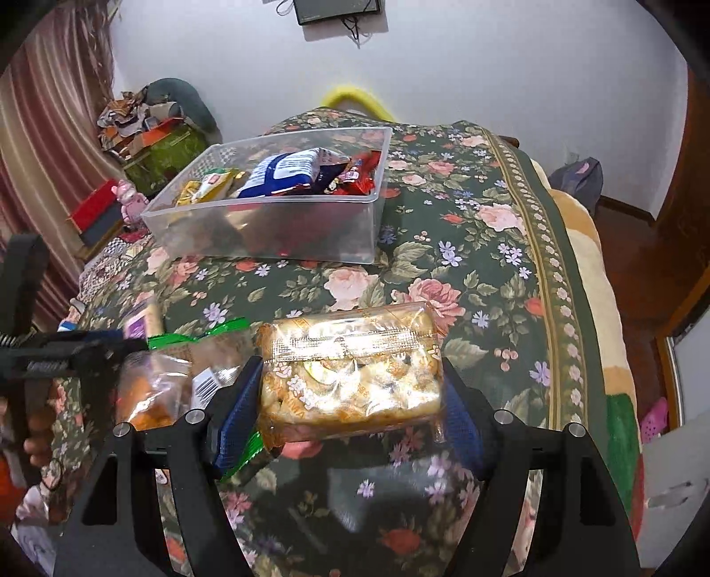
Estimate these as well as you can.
The distance from the camera to the spot at [532, 153] is 110.8 cm.
The direct distance between the spot at [375, 352] and the spot at [532, 153] works out to 163.4 cm.
Looking at the spot at [375, 352] and the spot at [178, 99], the camera sits closer to the spot at [375, 352].
The spot at [228, 440] lies at roughly 6.7 cm from the camera.
The distance from the camera to the spot at [354, 266] is 24.0 cm.
Relative to the camera, the spot at [364, 240] sits at a depth of 21.7 cm.
